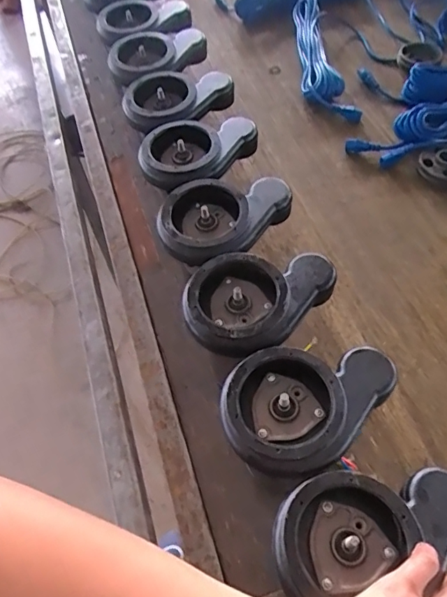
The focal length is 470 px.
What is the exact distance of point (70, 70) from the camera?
112.6 cm

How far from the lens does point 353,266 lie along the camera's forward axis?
762 mm

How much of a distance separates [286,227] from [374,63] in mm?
560

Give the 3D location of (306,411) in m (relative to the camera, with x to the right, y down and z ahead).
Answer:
(0.080, 0.109, 0.452)

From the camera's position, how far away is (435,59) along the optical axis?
1.053 meters

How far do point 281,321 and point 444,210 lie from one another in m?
0.499

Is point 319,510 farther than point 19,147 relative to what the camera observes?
No

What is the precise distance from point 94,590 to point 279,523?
19.1 centimetres

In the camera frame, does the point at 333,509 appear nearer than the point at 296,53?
Yes

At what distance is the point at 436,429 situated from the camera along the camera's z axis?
605 millimetres

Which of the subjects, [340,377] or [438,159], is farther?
[438,159]

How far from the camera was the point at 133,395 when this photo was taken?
166.1 centimetres

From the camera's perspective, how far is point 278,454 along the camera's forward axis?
0.408m

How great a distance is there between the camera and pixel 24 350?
5.725 feet

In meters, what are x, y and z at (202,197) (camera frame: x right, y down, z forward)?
(-0.027, -0.130, 0.601)

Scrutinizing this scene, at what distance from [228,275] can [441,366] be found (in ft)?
1.122

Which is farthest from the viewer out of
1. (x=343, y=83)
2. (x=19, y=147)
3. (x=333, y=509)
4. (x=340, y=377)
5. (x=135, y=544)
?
(x=19, y=147)

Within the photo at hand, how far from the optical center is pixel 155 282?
74.5 cm

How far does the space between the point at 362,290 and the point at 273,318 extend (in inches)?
11.75

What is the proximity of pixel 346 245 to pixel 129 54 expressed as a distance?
499 mm

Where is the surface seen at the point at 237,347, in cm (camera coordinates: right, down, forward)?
(1.5, 5.0, 48.3)

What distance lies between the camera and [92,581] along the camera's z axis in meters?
0.233

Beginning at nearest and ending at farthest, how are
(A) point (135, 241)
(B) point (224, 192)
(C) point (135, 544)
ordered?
1. (C) point (135, 544)
2. (B) point (224, 192)
3. (A) point (135, 241)
